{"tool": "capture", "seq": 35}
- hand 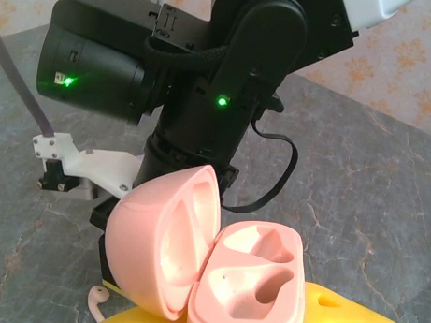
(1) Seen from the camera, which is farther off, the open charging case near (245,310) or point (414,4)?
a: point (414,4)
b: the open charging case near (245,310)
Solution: a
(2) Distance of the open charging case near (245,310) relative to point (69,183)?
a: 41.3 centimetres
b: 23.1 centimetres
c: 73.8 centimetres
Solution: b
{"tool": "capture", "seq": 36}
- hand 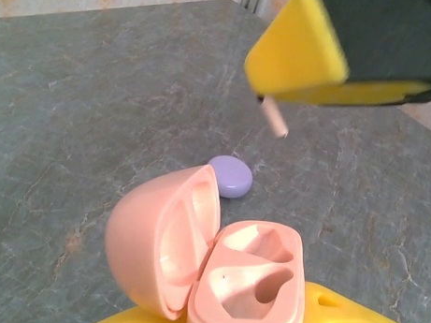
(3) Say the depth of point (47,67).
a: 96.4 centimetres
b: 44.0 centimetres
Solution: b
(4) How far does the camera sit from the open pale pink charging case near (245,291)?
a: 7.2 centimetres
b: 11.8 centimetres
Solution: a
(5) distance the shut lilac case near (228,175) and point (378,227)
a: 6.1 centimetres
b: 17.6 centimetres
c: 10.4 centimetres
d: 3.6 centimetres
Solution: b
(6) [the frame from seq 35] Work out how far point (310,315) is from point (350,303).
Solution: 1.2 centimetres
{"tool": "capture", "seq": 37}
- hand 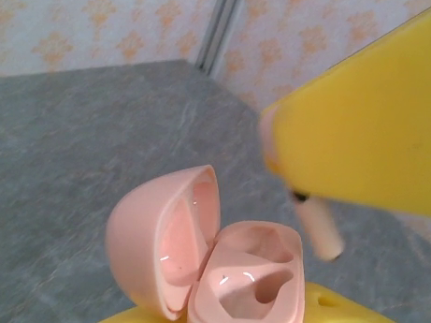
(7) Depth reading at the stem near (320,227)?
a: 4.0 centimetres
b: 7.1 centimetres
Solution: b
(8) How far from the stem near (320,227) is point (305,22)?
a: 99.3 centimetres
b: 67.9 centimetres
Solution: b
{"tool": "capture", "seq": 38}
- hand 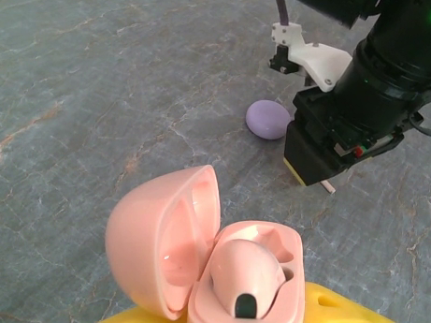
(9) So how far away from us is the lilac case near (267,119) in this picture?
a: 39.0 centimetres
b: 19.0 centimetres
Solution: a
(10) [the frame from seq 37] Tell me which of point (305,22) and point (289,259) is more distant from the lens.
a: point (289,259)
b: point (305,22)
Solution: b
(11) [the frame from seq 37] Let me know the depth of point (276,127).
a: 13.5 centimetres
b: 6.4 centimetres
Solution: b
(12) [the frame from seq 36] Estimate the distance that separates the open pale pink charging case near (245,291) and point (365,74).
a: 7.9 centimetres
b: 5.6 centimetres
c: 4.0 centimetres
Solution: a
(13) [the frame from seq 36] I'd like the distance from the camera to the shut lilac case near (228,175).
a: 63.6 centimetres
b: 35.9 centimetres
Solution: b
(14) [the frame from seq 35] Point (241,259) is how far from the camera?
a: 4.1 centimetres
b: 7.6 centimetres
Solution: b
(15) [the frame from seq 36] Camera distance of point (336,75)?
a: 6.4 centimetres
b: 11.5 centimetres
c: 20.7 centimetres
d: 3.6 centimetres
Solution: b
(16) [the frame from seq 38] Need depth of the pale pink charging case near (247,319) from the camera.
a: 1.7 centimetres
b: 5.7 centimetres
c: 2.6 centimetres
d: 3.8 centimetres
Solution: b
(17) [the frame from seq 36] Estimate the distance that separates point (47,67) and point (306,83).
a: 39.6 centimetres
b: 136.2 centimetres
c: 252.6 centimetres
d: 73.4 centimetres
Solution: a
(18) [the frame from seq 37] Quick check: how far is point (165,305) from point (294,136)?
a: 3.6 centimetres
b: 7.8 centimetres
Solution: a
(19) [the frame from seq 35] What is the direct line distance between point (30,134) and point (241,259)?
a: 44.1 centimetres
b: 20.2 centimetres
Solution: a
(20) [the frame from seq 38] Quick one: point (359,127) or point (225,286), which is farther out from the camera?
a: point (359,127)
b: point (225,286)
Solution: a
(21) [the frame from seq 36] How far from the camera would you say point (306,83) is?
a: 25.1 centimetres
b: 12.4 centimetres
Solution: b
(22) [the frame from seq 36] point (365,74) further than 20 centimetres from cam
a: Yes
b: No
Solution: b
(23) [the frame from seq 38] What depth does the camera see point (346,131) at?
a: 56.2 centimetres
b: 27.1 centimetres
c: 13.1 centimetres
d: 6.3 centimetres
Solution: b
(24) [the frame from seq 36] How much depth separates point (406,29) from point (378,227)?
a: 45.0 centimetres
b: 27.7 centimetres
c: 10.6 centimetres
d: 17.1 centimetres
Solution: b
